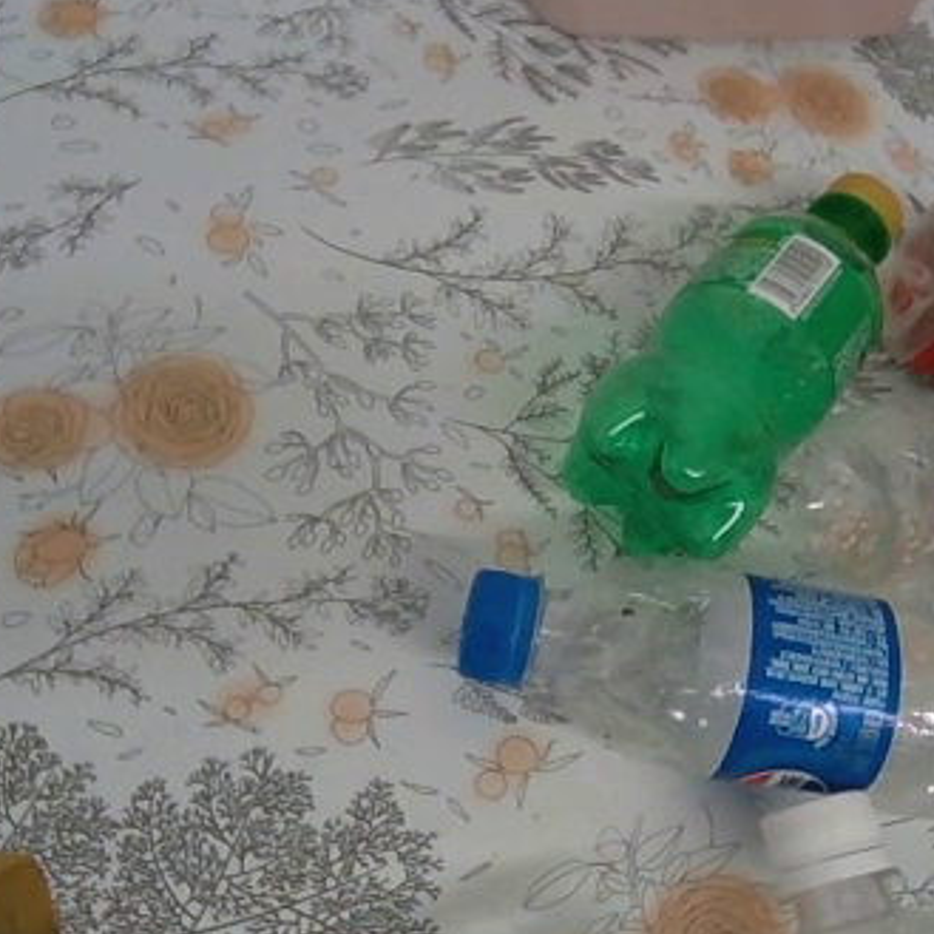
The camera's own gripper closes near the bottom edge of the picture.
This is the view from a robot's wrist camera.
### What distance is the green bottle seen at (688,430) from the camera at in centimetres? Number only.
31.0

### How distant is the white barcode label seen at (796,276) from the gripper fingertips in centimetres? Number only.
27.1

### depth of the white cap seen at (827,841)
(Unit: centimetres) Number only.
28.4

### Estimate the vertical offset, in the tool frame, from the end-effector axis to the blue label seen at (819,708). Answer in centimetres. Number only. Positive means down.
10.2

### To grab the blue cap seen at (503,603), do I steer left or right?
left

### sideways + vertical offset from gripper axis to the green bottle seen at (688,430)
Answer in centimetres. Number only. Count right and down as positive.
(2.5, 4.7)

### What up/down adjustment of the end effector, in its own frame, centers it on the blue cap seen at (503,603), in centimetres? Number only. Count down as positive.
8.1

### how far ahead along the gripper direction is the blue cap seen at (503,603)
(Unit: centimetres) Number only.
18.2

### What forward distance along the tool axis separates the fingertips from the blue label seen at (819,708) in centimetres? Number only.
16.6

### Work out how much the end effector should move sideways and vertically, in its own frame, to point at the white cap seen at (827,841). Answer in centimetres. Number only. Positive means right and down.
(5.8, 13.1)

